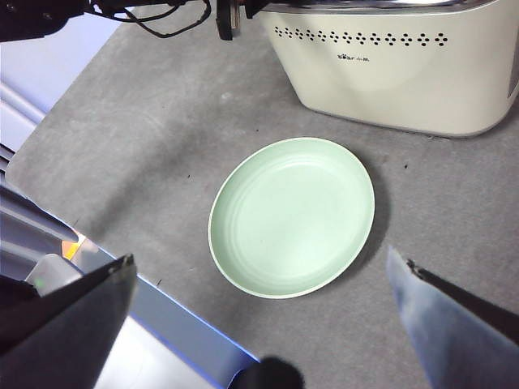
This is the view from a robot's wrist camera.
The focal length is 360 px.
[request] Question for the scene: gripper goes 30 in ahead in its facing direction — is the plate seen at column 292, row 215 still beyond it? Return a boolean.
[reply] false
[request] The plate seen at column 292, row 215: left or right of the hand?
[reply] right
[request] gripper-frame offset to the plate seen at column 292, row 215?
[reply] right 1.2 in / down 4.2 in / forward 10.8 in
